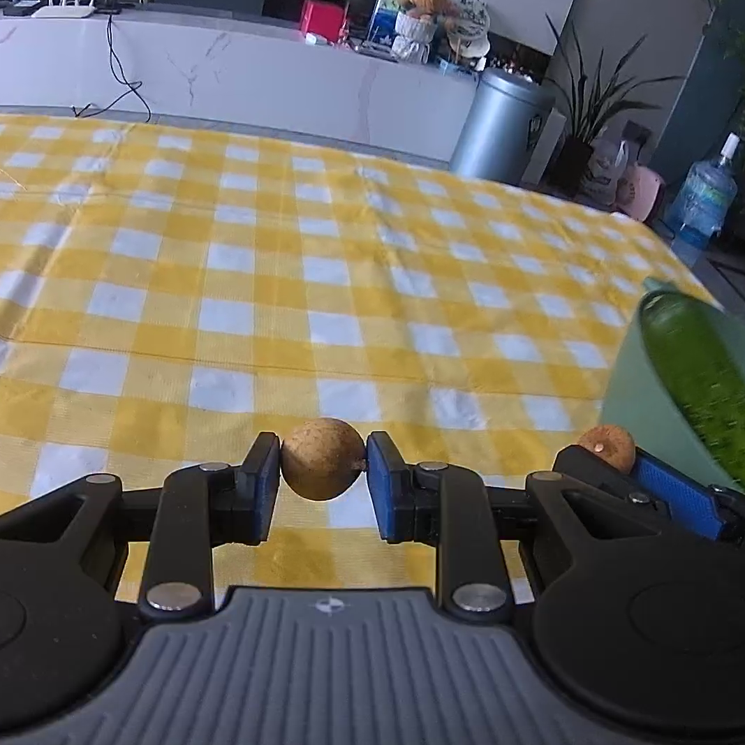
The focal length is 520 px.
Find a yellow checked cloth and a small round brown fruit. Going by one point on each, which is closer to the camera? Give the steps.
Yellow checked cloth: at (118, 289), depth ≈ 28.3 cm
Small round brown fruit: at (322, 459), depth ≈ 13.6 cm
Depths: 13.6 < 28.3
Closer: small round brown fruit
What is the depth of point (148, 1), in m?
1.50
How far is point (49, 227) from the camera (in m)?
0.31
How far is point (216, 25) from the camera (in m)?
1.43
